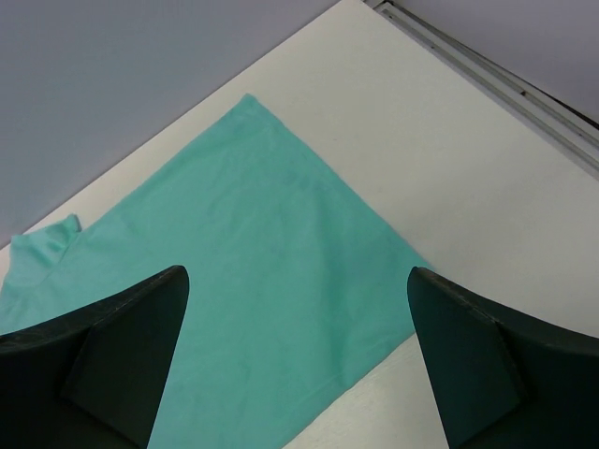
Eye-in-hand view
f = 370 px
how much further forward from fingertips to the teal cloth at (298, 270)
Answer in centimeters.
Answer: 16.2 cm.
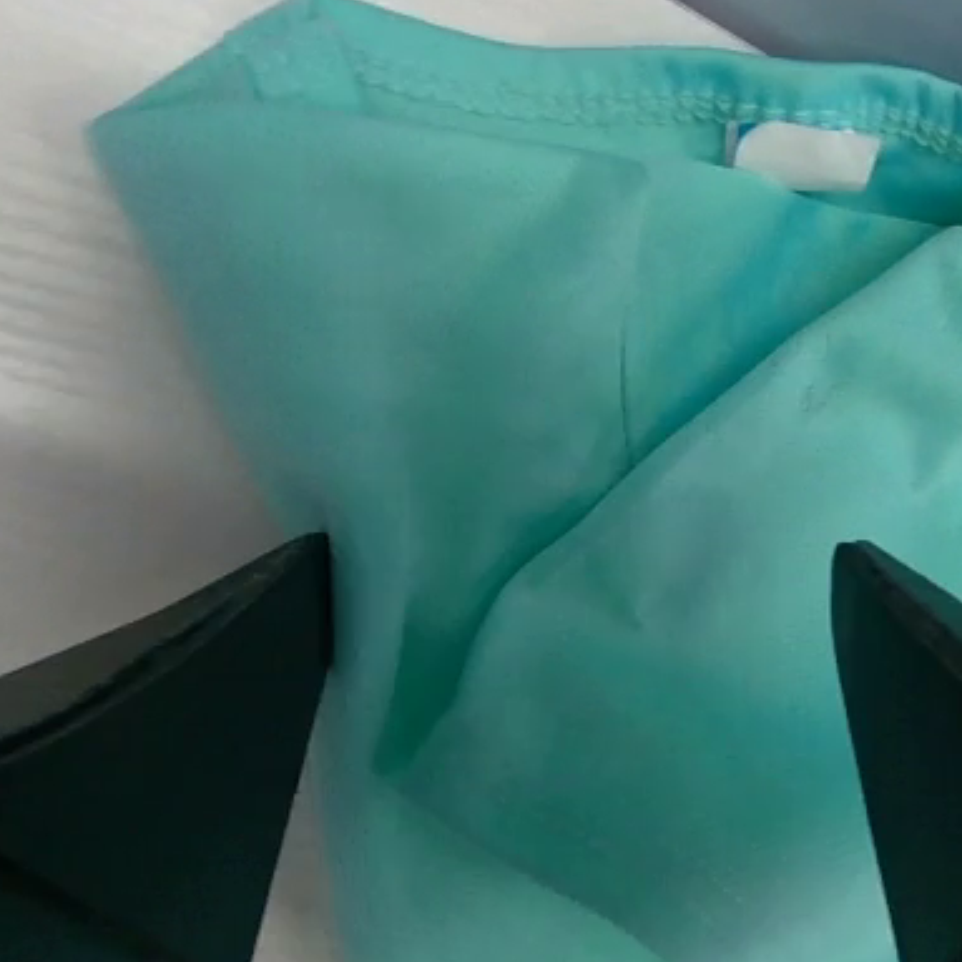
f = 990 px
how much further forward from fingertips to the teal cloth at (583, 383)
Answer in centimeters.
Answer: 3.8 cm.
